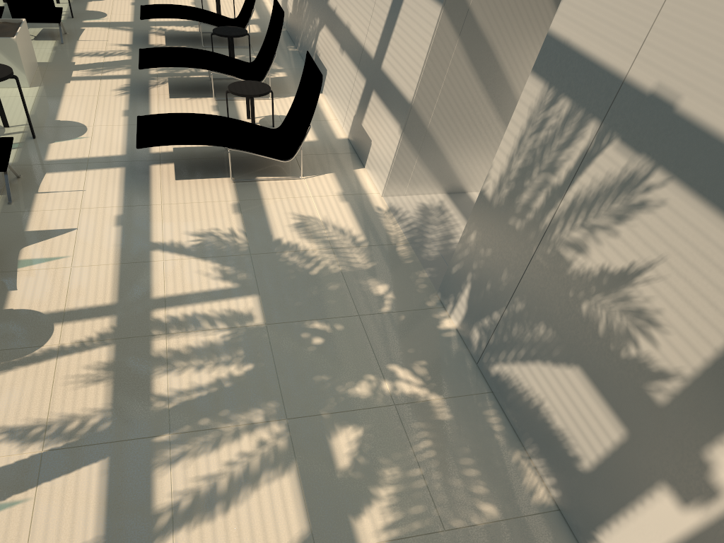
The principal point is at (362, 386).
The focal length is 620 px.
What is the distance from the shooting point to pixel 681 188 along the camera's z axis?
327cm

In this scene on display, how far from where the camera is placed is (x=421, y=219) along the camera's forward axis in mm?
6811

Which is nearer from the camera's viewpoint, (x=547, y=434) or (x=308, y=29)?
(x=547, y=434)

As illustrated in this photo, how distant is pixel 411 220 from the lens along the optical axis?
6784 millimetres

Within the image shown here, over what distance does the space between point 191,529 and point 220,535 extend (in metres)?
0.19

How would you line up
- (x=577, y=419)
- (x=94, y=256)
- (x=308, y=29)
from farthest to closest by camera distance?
(x=308, y=29) > (x=94, y=256) > (x=577, y=419)

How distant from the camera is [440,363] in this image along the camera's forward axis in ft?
16.6

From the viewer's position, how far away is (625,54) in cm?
368

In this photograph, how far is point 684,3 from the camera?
330 centimetres

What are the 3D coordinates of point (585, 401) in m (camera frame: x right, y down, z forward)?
(1.40, 0.10, 3.87)

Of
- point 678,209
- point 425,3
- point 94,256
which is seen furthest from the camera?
point 425,3

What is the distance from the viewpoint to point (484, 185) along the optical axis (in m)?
5.07

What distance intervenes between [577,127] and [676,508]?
249 cm

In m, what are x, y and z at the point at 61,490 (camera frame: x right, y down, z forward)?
(-1.91, 0.66, 3.90)

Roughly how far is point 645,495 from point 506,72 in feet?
16.4

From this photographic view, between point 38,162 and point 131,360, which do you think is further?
point 38,162

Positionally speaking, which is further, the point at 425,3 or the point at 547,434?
the point at 425,3

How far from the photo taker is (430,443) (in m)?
4.41

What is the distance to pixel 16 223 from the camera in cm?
619

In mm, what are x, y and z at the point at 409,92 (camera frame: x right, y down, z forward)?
(505, -3111, 6525)

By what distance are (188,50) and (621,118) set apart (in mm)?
7672

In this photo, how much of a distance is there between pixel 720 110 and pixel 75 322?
4.72m

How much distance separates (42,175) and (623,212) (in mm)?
6284
